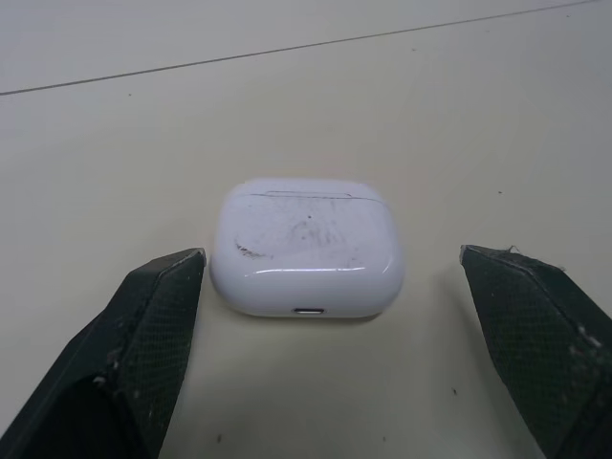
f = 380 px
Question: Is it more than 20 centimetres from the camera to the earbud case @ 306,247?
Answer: nope

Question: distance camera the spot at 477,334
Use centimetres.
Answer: ~10.3 centimetres

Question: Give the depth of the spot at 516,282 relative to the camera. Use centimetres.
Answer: ~7.4 centimetres

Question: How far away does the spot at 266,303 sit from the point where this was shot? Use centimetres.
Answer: ~9.2 centimetres

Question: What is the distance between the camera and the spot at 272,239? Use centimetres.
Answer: ~9.6 centimetres

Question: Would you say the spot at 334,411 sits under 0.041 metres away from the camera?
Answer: nope

